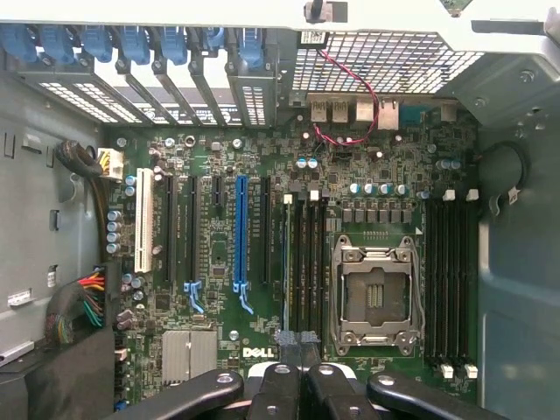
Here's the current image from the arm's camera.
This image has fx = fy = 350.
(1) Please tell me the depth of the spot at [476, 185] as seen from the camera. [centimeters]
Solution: 30.5
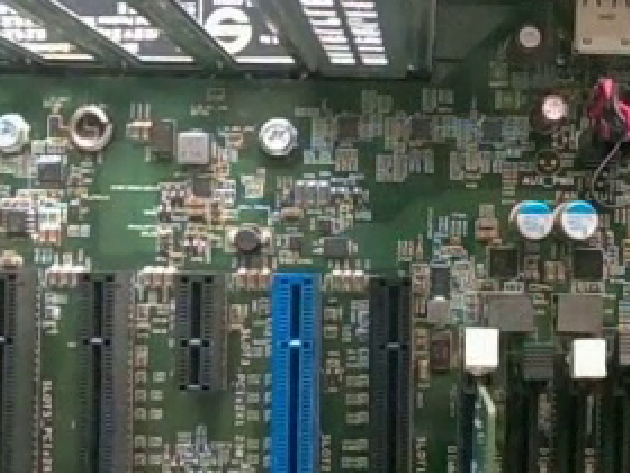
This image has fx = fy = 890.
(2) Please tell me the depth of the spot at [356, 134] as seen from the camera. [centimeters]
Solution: 19.7
